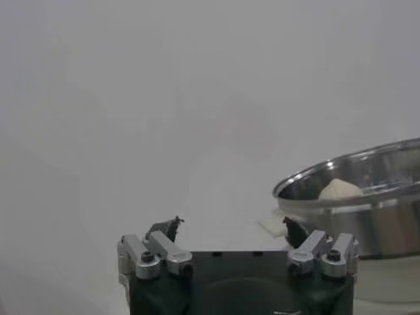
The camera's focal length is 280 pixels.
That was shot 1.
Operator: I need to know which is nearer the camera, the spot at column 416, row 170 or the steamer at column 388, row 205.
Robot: The steamer at column 388, row 205.
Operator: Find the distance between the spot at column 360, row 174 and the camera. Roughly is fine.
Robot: 51 centimetres.
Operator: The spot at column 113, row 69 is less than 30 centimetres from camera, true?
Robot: No.
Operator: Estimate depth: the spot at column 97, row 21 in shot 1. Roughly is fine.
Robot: 66 centimetres.
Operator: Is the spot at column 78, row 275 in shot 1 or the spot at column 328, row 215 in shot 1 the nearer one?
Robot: The spot at column 328, row 215 in shot 1.
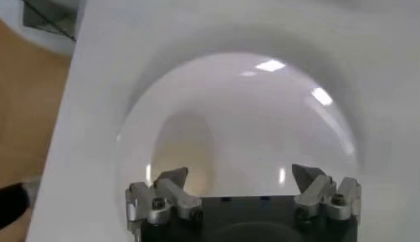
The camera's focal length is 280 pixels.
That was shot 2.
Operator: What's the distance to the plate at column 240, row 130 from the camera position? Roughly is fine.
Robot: 37 centimetres.
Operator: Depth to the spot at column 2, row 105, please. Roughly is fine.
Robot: 117 centimetres.
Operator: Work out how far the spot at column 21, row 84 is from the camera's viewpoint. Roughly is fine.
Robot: 116 centimetres.
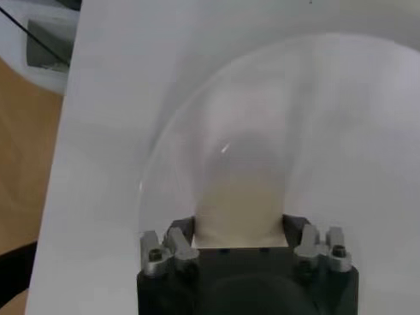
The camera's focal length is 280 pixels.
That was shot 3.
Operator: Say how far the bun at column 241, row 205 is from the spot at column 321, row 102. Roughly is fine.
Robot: 11 centimetres.
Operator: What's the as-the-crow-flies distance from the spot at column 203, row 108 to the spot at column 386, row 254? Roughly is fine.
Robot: 20 centimetres.
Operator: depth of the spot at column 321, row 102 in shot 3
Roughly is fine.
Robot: 23 centimetres.
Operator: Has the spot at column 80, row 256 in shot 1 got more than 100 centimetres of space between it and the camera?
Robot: No.
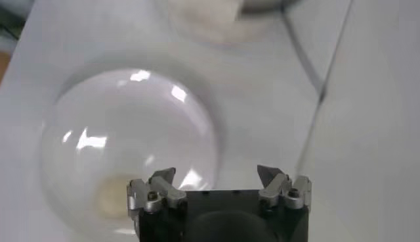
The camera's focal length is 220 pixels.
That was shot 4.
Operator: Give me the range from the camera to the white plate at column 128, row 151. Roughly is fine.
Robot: 41 centimetres.
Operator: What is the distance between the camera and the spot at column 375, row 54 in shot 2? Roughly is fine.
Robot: 36 centimetres.
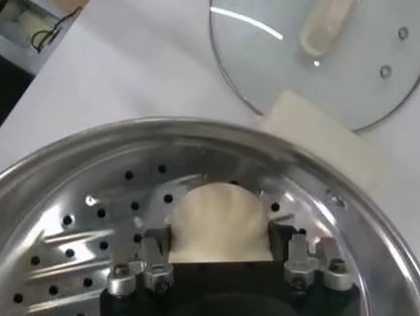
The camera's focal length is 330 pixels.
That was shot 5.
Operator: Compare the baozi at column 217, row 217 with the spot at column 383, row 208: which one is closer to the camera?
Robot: The baozi at column 217, row 217.
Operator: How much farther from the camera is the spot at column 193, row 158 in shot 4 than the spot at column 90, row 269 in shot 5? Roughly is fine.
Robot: 19 centimetres.
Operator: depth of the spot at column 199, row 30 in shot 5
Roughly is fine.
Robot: 40 centimetres.
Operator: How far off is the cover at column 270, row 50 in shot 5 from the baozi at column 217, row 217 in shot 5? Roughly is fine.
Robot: 26 centimetres.
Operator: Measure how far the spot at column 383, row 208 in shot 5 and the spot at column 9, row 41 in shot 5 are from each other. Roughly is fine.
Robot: 102 centimetres.
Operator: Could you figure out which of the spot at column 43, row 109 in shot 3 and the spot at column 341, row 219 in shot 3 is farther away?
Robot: The spot at column 43, row 109 in shot 3.
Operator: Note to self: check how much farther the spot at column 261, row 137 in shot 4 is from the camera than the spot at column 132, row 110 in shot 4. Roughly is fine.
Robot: 7 centimetres.
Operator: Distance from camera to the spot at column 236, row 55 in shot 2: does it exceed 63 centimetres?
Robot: No.
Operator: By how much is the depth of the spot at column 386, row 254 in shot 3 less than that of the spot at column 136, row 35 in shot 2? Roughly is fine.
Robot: 14 centimetres.
